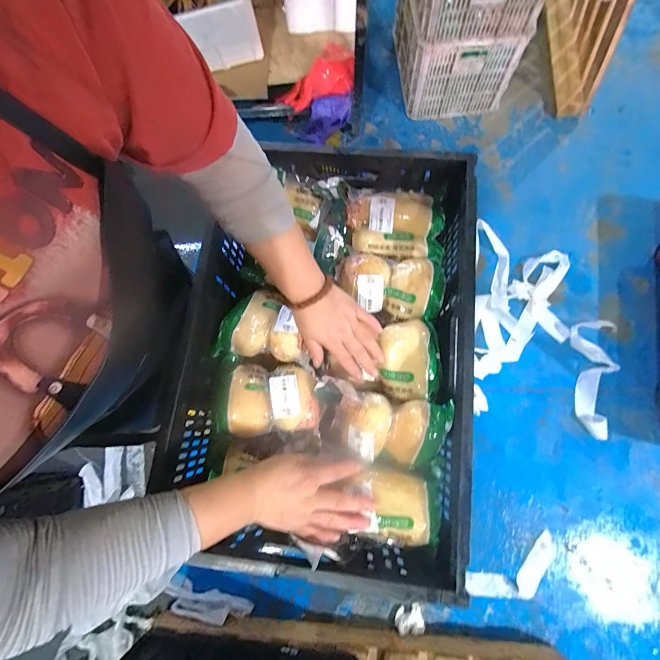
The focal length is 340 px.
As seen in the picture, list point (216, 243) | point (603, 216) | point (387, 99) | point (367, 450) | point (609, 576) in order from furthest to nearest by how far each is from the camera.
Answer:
point (387, 99)
point (603, 216)
point (609, 576)
point (216, 243)
point (367, 450)

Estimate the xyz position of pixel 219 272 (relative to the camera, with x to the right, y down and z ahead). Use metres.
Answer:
(-0.184, -0.095, 0.573)

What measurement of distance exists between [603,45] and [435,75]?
0.824 meters

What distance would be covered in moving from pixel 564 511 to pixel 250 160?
1.419 meters

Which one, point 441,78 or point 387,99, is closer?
point 441,78

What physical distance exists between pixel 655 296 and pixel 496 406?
2.556 feet

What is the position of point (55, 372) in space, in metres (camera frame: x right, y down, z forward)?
(-0.185, 0.029, 0.233)

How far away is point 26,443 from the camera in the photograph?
222 mm

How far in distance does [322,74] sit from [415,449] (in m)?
1.663

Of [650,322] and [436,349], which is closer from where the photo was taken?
[436,349]

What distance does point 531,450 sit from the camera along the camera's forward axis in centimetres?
121.0

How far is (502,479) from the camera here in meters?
1.184

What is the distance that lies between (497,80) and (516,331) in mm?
1213

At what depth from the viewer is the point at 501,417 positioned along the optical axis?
123.2 cm

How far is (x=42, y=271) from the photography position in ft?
0.666

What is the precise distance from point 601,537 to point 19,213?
5.321 ft

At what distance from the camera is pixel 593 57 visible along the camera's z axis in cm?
174.4

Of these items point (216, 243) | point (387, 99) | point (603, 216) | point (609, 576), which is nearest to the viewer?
point (216, 243)

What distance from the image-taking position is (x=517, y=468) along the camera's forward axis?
1.196 meters

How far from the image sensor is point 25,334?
21.3cm

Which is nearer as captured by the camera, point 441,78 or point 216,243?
point 216,243

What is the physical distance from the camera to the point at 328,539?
436mm

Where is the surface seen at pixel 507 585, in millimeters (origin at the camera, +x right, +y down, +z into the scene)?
(574, 828, 1117)
